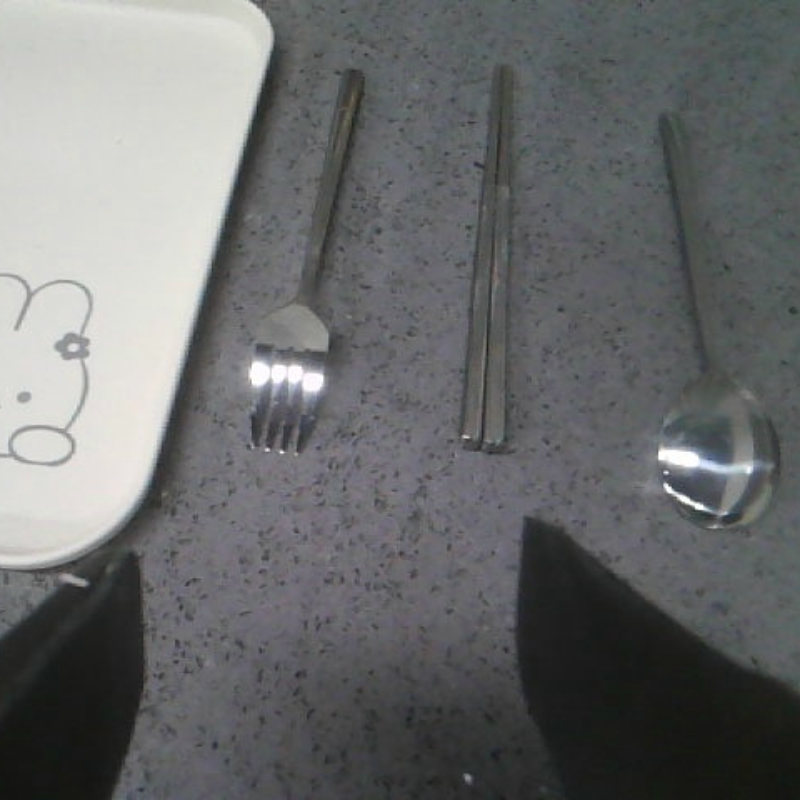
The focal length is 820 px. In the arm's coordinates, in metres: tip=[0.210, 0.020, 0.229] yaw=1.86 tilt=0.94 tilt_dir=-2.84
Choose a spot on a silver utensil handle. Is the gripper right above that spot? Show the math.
Silver utensil handle: pixel (352, 84)
Where the gripper would land: (350, 752)
Offset right in the image ≈ 0.007 m
Offset up in the image ≈ 0.262 m
Image right, in the arm's axes = (cos(yaw), sin(yaw)) = (cos(1.86), sin(1.86)) = (-0.285, 0.958)
Image up, in the arm's axes = (-sin(yaw), cos(yaw)) = (-0.958, -0.285)
Move = offset right × image right + offset up × image up = 0.007 × (-0.285, 0.958) + 0.262 × (-0.958, -0.285) = (-0.253, -0.068) m
Goal = tip + move = (0.210, 0.020) + (-0.253, -0.068) = (-0.043, -0.048) m
Length of the move = √((-0.253)² + (-0.068)²) = 0.262 m
Lined up (within 0.02 m)? 0.262 ≥ 0.02, so no
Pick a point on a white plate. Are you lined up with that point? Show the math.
White plate: pixel (15, 165)
Where the gripper would land: (350, 752)
Offset right in the image ≈ -0.127 m
Offset up in the image ≈ 0.213 m
Image right, in the arm's axes = (cos(yaw), sin(yaw)) = (cos(1.86), sin(1.86)) = (-0.285, 0.958)
Image up, in the arm's axes = (-sin(yaw), cos(yaw)) = (-0.958, -0.285)
Move = offset right × image right + offset up × image up = -0.127 × (-0.285, 0.958) + 0.213 × (-0.958, -0.285) = (-0.168, -0.182) m
Goal = tip + move = (0.210, 0.020) + (-0.168, -0.182) = (0.042, -0.162) m
Length of the move = √((-0.168)² + (-0.182)²) = 0.248 m
Lined up (within 0.02 m)? 0.248 ≥ 0.02, so no
